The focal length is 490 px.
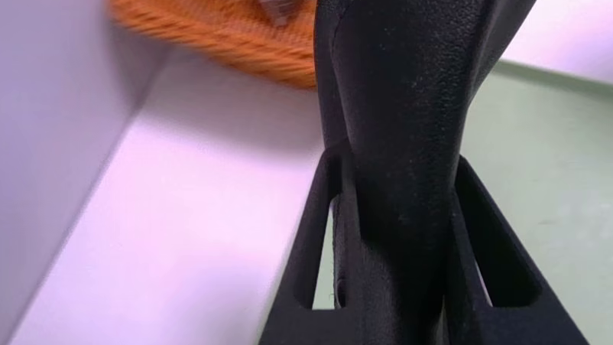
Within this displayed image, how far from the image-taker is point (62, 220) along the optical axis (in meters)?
0.37

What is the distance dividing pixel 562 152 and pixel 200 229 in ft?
0.85

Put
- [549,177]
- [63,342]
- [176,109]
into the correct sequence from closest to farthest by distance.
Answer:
[549,177] → [63,342] → [176,109]

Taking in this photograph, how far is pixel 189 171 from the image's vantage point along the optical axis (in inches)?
15.03

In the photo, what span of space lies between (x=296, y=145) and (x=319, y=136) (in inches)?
0.72

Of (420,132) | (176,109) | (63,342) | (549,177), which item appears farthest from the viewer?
(176,109)

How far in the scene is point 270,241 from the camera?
34.5 cm

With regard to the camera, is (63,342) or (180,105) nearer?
(63,342)

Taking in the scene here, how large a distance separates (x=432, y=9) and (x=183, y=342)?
297mm

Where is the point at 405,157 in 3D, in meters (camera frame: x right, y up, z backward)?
(0.020, 0.003, -0.099)

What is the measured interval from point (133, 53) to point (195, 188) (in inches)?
4.51

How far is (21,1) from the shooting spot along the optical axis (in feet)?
0.97

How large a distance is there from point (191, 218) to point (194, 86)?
0.364ft

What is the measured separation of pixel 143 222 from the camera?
0.37 metres

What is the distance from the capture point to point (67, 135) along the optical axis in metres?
0.35

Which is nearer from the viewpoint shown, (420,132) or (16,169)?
(420,132)

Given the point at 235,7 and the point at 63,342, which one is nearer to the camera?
the point at 63,342

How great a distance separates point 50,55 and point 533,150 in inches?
12.71

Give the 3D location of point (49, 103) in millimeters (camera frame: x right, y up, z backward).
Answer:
(-165, 44, -334)

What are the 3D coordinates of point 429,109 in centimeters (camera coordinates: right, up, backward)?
(2.5, 1.3, -9.7)

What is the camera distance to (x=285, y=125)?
379 millimetres

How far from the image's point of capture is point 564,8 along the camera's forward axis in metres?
0.37

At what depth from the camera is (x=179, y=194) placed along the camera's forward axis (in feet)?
1.24
